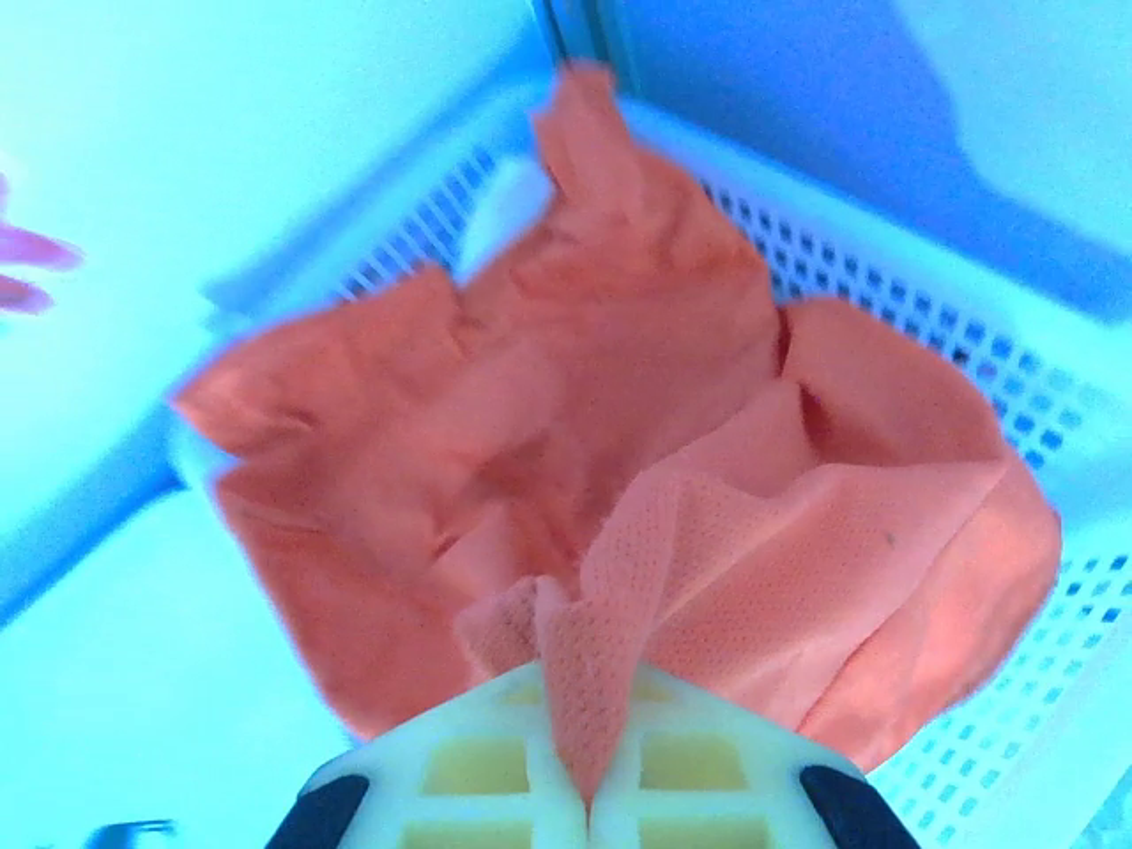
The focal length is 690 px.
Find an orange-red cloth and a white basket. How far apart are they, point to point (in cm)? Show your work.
Orange-red cloth: at (595, 464), depth ≈ 31.2 cm
White basket: at (1012, 770), depth ≈ 19.9 cm
Gap across the image ≈ 14.4 cm
Depth gap = 31.2 - 19.9 = 11.3 cm
Total distance = sqrt(gap across the image^2 + depth gap^2) = sqrt(14.4^2 + 11.3^2) = 18.3 cm
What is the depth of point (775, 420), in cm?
27.0
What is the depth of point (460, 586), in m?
0.30
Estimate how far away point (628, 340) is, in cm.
32.8
